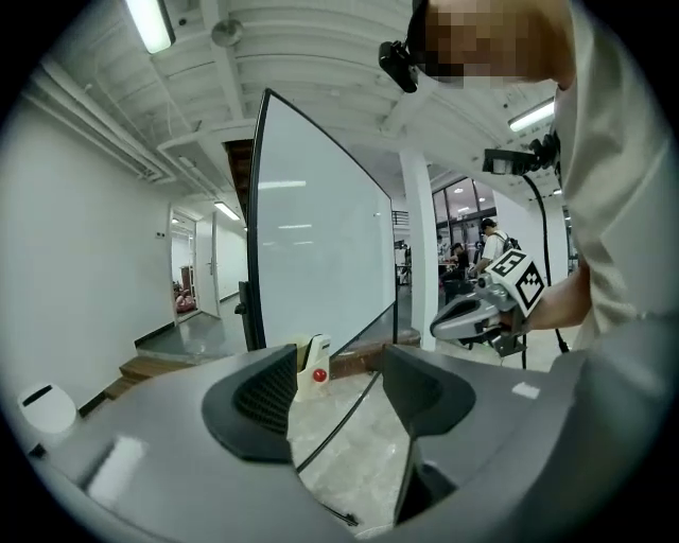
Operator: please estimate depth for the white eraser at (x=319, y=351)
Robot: 35.0 centimeters
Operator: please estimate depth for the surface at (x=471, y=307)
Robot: 22.4 centimeters
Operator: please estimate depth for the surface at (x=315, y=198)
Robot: 50.1 centimeters
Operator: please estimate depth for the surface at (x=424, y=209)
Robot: 165.4 centimeters
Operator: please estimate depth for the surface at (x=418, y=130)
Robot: 161.4 centimeters
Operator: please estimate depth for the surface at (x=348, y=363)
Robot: 146.9 centimeters
